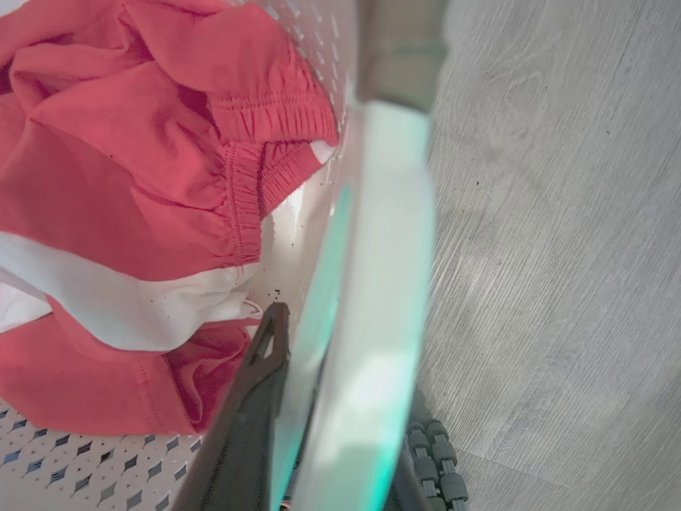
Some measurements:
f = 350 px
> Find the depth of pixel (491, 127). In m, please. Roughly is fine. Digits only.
0.39
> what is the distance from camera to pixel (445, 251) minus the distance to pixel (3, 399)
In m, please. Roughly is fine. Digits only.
0.26
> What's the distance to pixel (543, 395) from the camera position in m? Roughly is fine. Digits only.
0.44
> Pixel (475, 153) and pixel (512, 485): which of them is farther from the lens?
pixel (512, 485)
